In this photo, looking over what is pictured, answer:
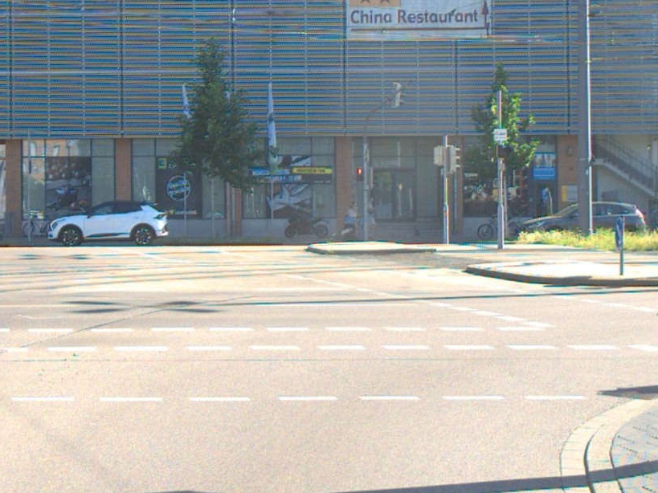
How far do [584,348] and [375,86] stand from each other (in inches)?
1959

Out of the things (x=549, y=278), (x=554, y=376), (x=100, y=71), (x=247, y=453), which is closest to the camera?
(x=247, y=453)

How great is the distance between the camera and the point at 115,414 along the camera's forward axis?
9344 millimetres

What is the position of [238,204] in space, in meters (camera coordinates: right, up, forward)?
(-4.40, 1.97, 62.90)

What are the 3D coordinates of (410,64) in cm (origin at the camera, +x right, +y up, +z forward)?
(389, 835, 6295)

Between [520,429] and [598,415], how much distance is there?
1.05 m

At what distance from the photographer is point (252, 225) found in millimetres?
63056

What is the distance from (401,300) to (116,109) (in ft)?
146

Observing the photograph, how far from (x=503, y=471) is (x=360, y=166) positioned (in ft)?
156

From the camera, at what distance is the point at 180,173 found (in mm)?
62646

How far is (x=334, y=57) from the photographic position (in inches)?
2468

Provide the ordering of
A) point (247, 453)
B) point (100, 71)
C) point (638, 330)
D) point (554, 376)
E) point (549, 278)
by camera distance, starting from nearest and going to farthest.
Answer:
1. point (247, 453)
2. point (554, 376)
3. point (638, 330)
4. point (549, 278)
5. point (100, 71)

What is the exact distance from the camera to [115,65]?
6166 centimetres

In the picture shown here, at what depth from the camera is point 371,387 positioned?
36.0ft

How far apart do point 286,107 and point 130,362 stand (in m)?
51.0

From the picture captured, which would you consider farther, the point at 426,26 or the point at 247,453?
the point at 426,26

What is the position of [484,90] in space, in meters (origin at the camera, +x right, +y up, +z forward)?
(7.42, 7.19, 63.27)

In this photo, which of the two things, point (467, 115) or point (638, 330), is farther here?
point (467, 115)

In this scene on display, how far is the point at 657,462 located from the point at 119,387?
176 inches

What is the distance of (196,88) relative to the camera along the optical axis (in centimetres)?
5413

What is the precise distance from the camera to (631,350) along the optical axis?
13.6 metres

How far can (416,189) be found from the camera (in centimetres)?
6580
